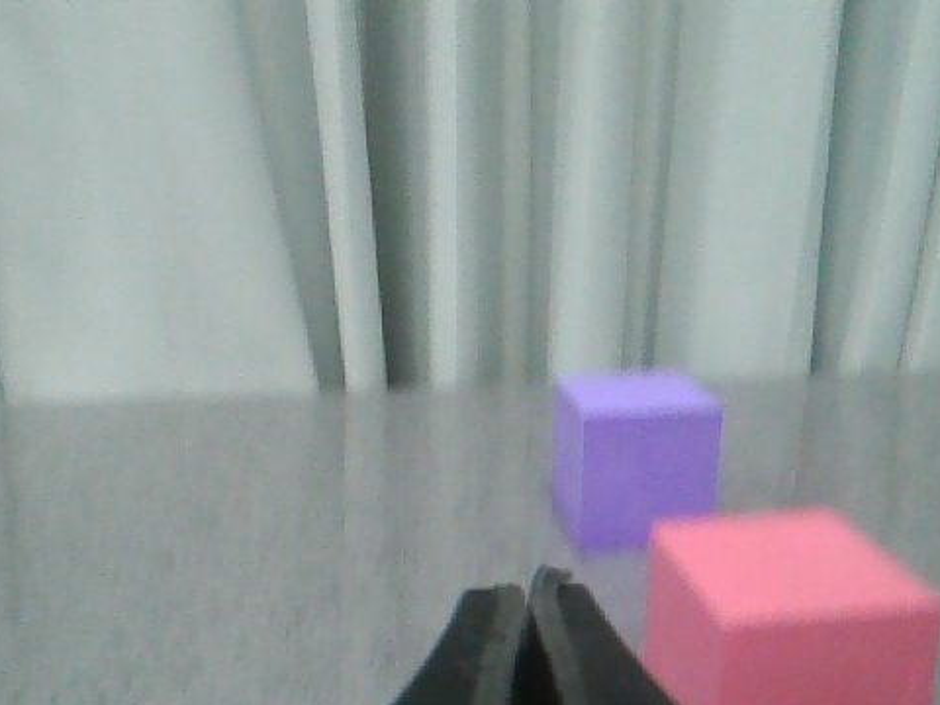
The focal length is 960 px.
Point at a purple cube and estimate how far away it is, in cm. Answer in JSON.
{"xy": [635, 435], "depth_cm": 40.1}
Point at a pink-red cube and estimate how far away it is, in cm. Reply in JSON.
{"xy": [792, 637], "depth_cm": 24.1}
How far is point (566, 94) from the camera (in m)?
0.64
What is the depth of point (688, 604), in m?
0.26
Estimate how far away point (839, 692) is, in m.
0.25
